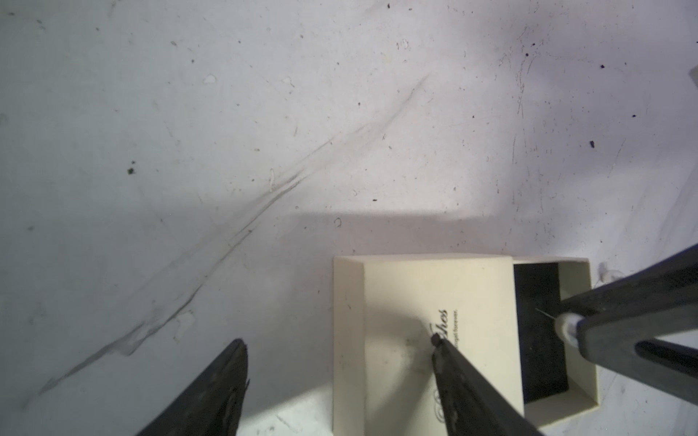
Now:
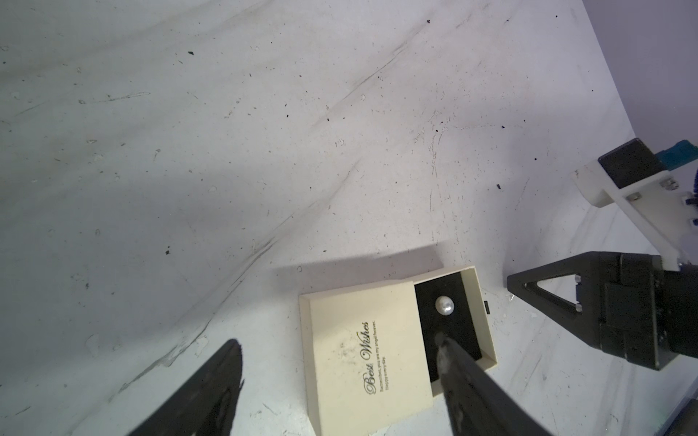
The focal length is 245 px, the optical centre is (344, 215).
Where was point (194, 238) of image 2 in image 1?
[177, 154]
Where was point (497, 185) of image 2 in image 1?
[591, 142]
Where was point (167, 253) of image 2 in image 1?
[130, 172]
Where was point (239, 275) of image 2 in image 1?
[248, 221]
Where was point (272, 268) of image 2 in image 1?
[298, 216]
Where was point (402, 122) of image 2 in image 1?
[486, 33]
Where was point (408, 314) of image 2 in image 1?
[504, 303]
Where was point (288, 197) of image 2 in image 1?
[327, 113]
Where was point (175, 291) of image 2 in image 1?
[142, 236]
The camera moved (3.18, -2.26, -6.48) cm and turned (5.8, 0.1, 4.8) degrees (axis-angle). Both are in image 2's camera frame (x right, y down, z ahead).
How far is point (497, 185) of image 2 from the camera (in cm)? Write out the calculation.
Same point in image 1: (591, 142)
Lens distortion: small
Corrected for the turn = (591, 142) rotated by (-5.8, -0.1, -4.8) degrees = (577, 149)
Parallax in x = 577 - 497 = 80 px
Pixels from centre = 577 - 344 = 233 px
Depth = (focal length * move right - pixels from centre * move ahead) / parallax = (245 * 3.18 - 233 * (-6.48)) / 80 = (779.1 - (-1509.84)) / 80 = 2288.94 / 80 = 28.6 cm
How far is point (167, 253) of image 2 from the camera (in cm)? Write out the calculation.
Same point in image 1: (130, 172)
Lens distortion: small
Corrected for the turn = (130, 172) rotated by (-5.8, -0.1, -4.8) degrees = (129, 215)
Parallax in x = 129 - 167 = -38 px
Pixels from centre = 129 - 344 = -215 px
Depth = (focal length * move right - pixels from centre * move ahead) / parallax = (245 * 3.18 - (-215) * (-6.48)) / (-38) = (779.1 - 1393.2) / (-38) = -614.1 / (-38) = 16.2 cm
